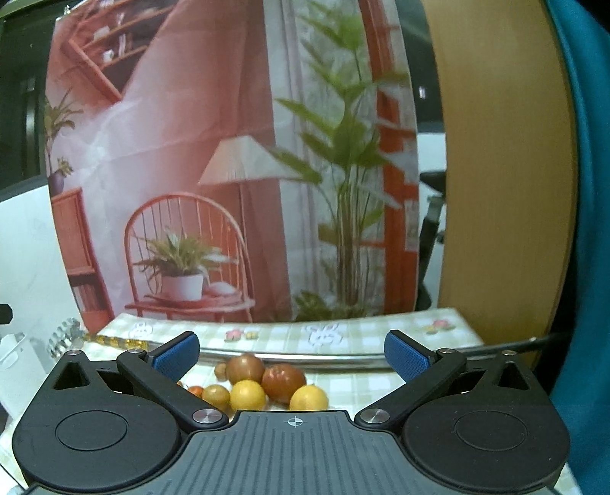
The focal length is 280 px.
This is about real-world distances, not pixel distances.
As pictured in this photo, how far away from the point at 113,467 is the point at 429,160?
135.5cm

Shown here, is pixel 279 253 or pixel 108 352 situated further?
pixel 279 253

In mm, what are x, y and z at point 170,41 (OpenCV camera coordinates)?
(-369, -671, 592)

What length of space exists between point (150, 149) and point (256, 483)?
875 millimetres

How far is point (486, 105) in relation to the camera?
1.440 feet

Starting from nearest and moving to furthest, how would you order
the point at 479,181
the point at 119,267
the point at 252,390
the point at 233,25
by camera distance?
the point at 252,390
the point at 479,181
the point at 233,25
the point at 119,267

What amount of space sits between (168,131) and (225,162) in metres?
0.200

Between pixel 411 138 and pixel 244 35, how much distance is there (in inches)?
21.93

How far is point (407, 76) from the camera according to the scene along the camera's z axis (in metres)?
0.628

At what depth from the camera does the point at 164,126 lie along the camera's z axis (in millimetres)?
688

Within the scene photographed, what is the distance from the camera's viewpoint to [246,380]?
0.416 meters

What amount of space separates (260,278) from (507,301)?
66.7cm

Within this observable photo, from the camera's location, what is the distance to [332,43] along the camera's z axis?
23.78 inches

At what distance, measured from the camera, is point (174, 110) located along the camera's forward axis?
0.672 metres

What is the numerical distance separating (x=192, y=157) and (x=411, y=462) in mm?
816

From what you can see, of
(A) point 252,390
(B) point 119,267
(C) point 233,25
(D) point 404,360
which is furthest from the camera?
(B) point 119,267

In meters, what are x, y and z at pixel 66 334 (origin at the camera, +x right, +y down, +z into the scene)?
(-0.656, 0.199, 0.613)

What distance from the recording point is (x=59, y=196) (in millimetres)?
741

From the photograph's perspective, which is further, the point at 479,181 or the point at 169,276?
the point at 169,276

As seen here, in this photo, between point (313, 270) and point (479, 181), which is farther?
point (313, 270)

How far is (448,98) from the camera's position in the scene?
52.5cm

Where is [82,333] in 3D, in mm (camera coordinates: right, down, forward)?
(-587, 187, 616)

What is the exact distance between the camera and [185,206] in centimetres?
76.7
